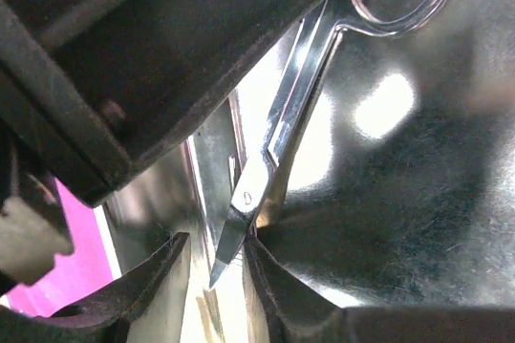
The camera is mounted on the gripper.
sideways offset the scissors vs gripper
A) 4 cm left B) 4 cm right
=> B)
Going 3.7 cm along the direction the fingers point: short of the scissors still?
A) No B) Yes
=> A)
